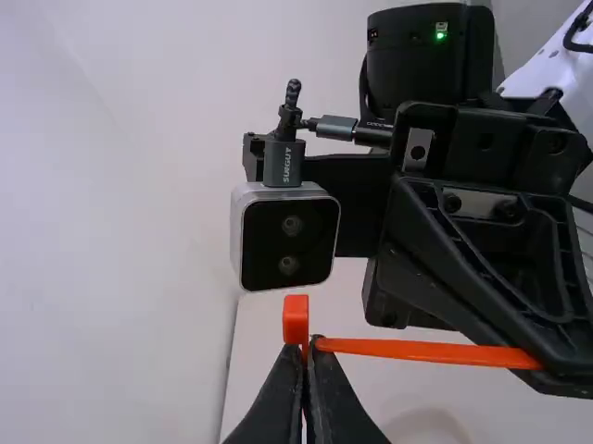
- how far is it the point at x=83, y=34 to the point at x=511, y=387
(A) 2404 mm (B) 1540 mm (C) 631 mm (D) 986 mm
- (D)
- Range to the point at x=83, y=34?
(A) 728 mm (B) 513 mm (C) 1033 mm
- (A)
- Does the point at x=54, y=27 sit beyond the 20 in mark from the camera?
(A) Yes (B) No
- (A)
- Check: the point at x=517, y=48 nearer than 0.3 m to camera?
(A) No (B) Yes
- (A)
